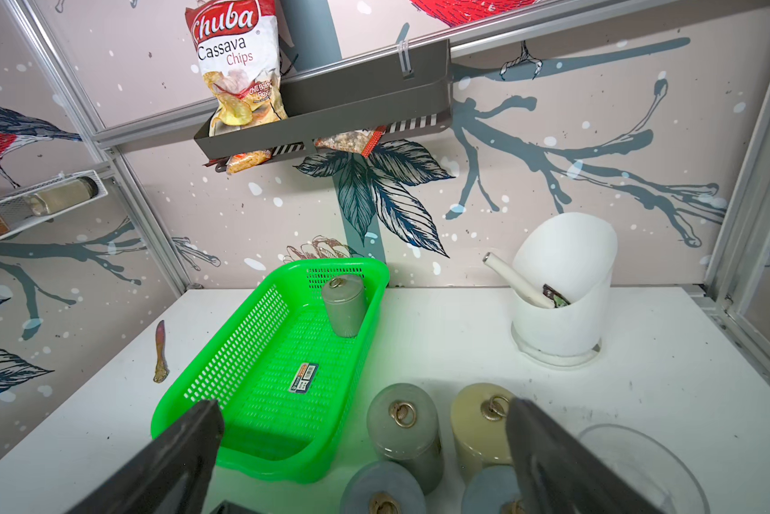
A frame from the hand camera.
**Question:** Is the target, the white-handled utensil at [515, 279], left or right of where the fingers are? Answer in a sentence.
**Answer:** Horizontally, the white-handled utensil at [515, 279] is offset from the gripper to the right.

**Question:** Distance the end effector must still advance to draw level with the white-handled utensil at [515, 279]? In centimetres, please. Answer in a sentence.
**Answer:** The axial distance from the jaws to the white-handled utensil at [515, 279] is 28.9 centimetres.

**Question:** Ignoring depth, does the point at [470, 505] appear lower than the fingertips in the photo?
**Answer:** Yes.

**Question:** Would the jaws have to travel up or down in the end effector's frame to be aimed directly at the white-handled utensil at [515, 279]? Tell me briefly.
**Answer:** Move down.

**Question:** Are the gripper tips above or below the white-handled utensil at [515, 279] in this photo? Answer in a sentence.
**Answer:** In the photo, the gripper tips are below the white-handled utensil at [515, 279].

